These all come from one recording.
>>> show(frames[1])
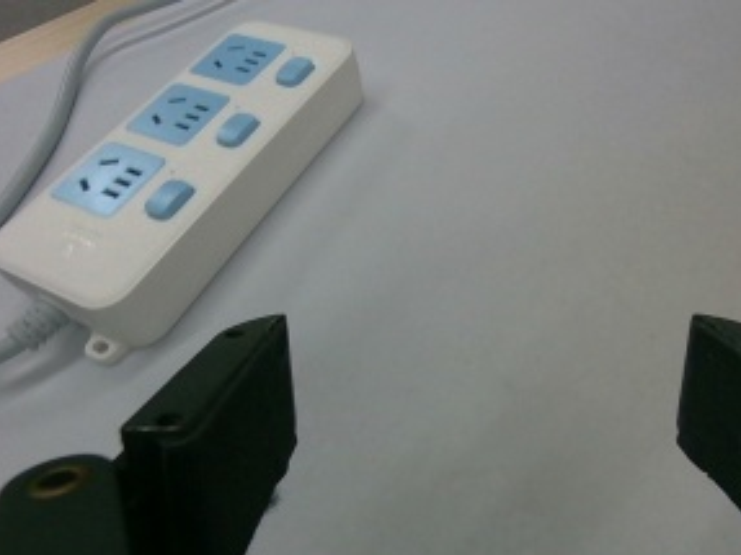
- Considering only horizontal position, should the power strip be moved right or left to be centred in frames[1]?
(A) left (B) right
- B
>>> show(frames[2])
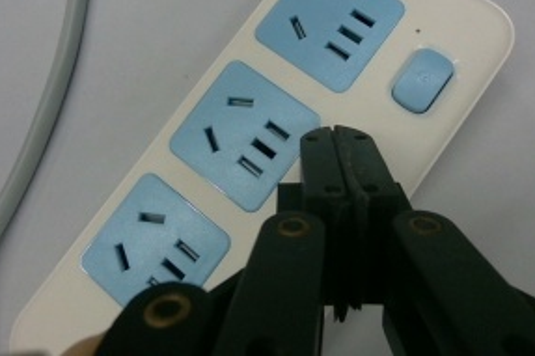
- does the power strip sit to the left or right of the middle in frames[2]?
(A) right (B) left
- A
